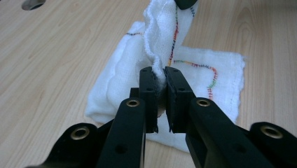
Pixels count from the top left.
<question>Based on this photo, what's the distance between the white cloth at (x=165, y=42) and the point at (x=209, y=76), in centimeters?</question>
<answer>10.9 cm</answer>
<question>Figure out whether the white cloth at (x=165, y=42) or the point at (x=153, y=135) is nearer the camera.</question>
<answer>The white cloth at (x=165, y=42)</answer>
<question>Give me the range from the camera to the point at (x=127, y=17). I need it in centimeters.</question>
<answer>26.2 cm</answer>
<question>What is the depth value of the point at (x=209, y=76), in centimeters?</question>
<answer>18.9 cm</answer>
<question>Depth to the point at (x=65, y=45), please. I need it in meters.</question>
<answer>0.239 m</answer>
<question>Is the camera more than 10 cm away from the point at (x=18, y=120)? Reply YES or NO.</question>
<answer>YES</answer>
